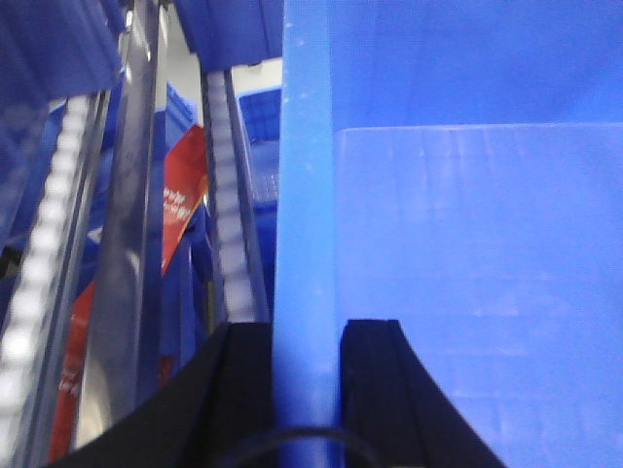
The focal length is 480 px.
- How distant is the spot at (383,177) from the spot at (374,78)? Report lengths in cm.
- 6.6 cm
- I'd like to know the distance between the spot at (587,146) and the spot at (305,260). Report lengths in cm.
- 28.1 cm
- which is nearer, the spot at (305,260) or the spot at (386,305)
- the spot at (305,260)
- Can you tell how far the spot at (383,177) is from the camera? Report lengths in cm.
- 32.3 cm
